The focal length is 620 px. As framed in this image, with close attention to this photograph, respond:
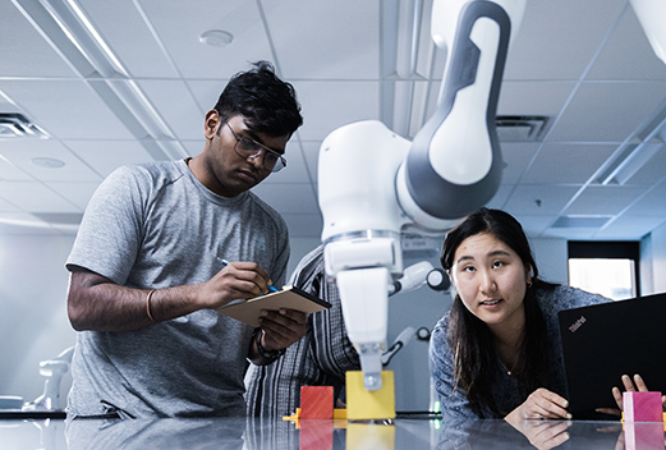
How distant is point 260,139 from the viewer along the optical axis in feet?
4.57

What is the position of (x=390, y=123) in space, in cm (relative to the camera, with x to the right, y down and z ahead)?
(40, -70, 423)

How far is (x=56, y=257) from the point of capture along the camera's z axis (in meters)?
7.13

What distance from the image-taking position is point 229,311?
43.7 inches

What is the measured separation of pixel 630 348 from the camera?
3.60ft

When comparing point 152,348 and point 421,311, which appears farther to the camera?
point 421,311

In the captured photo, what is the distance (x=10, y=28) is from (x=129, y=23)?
63 centimetres

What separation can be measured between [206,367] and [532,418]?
0.64 metres

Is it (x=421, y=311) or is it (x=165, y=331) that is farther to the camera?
(x=421, y=311)

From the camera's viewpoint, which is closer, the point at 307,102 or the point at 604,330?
the point at 604,330

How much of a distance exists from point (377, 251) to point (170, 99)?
3.72m

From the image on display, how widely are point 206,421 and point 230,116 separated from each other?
749 millimetres

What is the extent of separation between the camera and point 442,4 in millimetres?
473

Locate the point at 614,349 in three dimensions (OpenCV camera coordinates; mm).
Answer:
(515, 228, 1103)

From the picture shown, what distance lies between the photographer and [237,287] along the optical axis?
3.55ft

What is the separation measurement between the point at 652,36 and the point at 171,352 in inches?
39.4

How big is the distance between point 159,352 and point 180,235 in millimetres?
243

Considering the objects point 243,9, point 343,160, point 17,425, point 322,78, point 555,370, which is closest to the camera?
point 343,160

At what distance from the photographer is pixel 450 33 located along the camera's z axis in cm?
45

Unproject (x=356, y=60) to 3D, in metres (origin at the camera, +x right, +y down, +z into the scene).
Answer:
(0.13, -0.91, 3.41)

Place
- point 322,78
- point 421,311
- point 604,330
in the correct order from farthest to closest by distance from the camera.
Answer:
point 421,311, point 322,78, point 604,330

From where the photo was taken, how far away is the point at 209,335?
1254 millimetres

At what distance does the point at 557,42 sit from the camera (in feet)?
10.3
